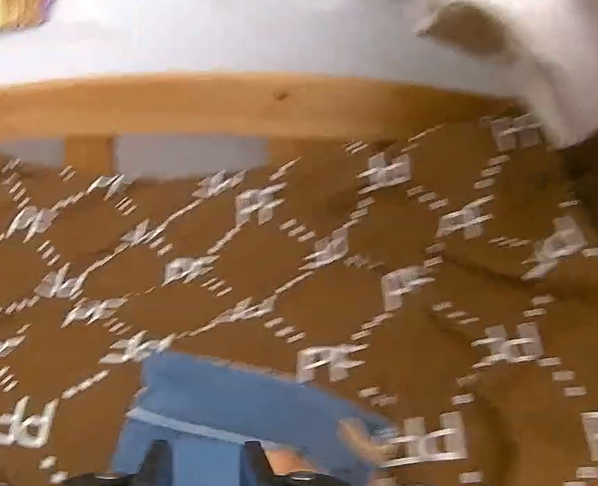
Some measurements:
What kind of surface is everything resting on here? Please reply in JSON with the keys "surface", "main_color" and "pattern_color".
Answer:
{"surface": "patterned fabric", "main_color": "brown", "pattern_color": "white"}
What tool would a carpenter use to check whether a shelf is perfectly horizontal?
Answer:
A spirit level
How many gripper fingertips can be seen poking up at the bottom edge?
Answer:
Two
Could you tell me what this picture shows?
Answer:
A gripper's dark fingertips reach toward a blue item with a pale stripe, lying on a patterned cloth beside a wooden rail.
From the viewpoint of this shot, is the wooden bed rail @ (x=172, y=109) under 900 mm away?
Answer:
Yep
